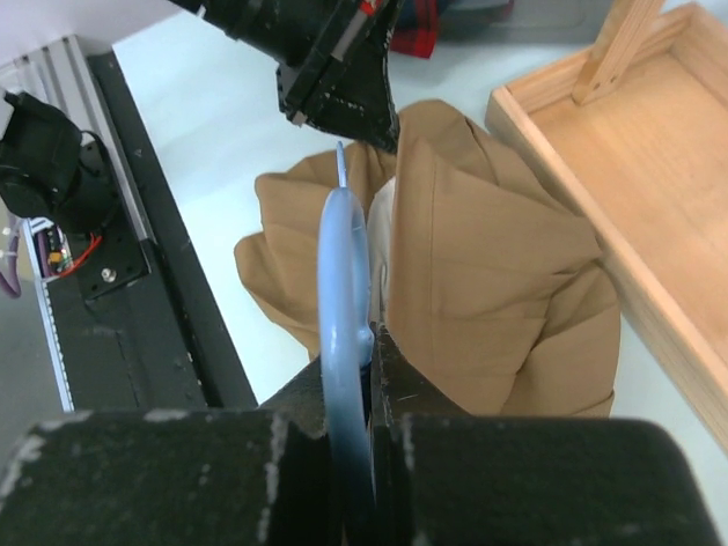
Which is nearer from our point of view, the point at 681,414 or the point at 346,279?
the point at 346,279

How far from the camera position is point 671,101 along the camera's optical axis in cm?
46.8

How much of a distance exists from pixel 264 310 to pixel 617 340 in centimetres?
29.9

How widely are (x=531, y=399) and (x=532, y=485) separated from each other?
339 millimetres

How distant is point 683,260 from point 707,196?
7.5 cm

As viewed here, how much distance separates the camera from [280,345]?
16.92 inches

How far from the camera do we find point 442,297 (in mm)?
365

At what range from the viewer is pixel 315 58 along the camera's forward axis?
0.257 metres

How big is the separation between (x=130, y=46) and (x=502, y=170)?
1.755 ft

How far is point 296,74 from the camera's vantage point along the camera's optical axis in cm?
26.5

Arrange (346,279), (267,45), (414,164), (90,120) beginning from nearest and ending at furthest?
(346,279)
(267,45)
(414,164)
(90,120)

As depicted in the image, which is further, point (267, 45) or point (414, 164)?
point (414, 164)

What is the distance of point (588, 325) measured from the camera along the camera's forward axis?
0.350m

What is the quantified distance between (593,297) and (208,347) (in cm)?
34.8

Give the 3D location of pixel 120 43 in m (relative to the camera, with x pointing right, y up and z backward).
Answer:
(-0.334, 0.316, -0.619)

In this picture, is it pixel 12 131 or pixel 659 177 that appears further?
pixel 659 177

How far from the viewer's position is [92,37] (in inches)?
25.30

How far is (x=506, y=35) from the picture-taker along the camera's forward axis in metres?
0.529

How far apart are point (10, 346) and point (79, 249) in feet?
0.386

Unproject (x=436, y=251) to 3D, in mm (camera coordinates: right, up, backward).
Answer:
(58, 17, -363)

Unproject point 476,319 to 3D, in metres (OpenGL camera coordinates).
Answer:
(0.091, -0.038, -0.366)

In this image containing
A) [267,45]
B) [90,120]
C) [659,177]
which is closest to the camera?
[267,45]

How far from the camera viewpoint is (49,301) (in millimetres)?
475
